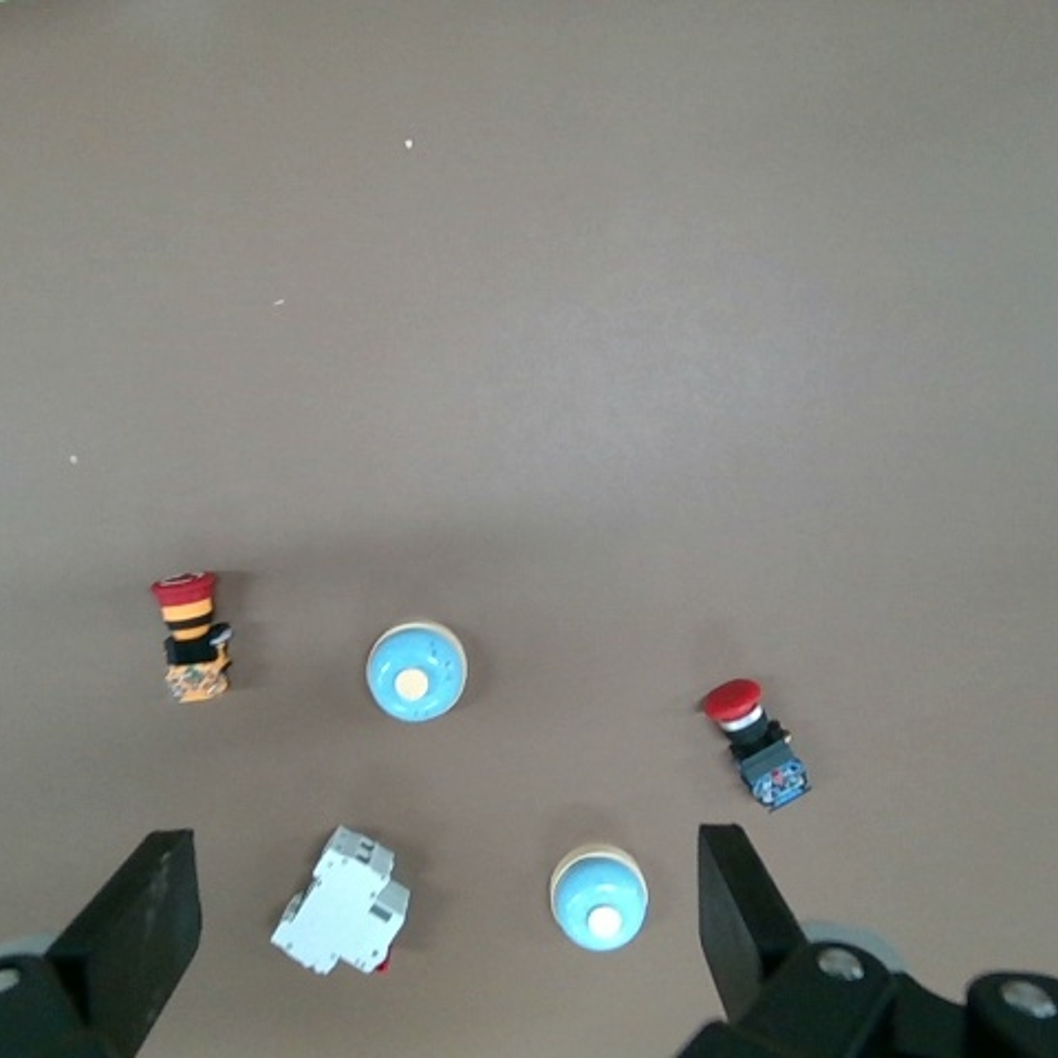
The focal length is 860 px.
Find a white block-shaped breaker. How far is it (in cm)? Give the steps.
Pixel: (340, 904)
Opposite edges: (313, 970), (387, 847)
Size in pixels = sqrt((387 - 313)^2 + (970 - 847)^2) = 144 px
Actual size ≈ 8.7 cm
Depth = focal length * actual size / size in pixels = 860 * 8.7 / 144 = 52.0 cm
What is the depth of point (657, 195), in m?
0.534
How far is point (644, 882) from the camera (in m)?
0.561
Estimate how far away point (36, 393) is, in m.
0.544
